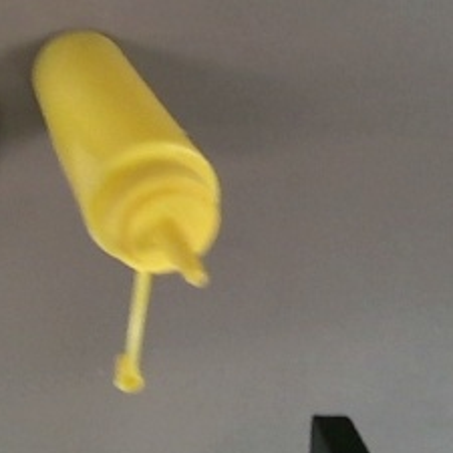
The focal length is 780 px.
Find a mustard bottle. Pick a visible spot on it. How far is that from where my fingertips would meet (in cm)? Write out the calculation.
Where the fingertips would meet: pixel (90, 431), depth ≈ 16.4 cm
Mustard bottle: pixel (123, 154), depth ≈ 26.6 cm
Ahead = object depth − fingertip depth = 26.6 − 16.4 = 10.2 cm
Right of the fingertips ≈ 0.5 cm
Down from the fingertips ≈ -5.8 cm
Distance = √(ahead² + right² + down²) = √(10.2² + 0.5² + (-5.8)²) = 11.7 cm
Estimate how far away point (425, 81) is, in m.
0.443
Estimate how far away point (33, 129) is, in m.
0.398
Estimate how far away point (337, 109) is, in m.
0.436
